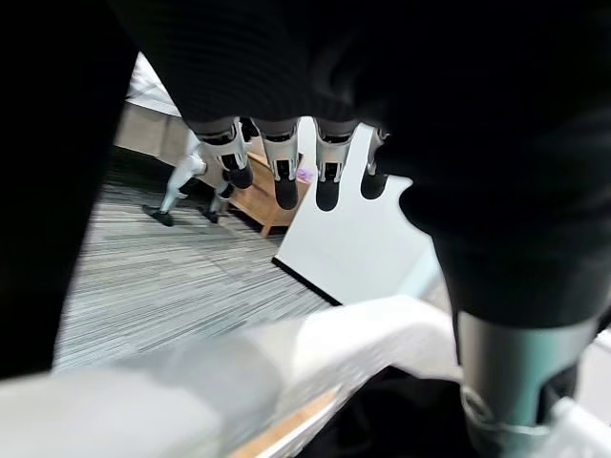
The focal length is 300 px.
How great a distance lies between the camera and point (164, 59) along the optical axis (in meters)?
0.066

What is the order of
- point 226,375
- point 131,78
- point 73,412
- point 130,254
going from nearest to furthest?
point 73,412
point 226,375
point 131,78
point 130,254

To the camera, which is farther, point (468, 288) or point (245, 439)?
point (245, 439)

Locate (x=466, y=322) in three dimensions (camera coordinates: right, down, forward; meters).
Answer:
(0.036, 0.018, 0.071)

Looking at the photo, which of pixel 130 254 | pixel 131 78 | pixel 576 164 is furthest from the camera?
pixel 130 254

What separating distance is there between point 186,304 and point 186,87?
3.093 feet

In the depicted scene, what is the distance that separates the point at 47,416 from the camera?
87 millimetres

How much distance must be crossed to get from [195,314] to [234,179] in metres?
0.838

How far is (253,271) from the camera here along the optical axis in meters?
1.254

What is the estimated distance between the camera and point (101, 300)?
806 millimetres

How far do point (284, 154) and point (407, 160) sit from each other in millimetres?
100

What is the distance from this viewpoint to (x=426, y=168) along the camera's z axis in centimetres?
5.9

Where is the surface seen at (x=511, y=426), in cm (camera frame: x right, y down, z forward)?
(4.8, 4.4, 7.3)

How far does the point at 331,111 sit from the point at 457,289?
0.050 metres

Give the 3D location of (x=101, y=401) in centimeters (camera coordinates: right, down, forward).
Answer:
(-6.8, 5.0, 9.7)

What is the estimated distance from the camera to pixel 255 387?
5.05 inches

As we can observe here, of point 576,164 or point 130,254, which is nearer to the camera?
point 576,164

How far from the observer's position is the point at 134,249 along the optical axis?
39.96 inches

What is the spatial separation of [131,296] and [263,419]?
0.884m

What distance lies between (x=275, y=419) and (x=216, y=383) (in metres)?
0.035

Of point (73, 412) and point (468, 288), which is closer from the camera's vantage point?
point (468, 288)

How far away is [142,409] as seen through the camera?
10.0cm

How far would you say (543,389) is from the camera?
6.6cm
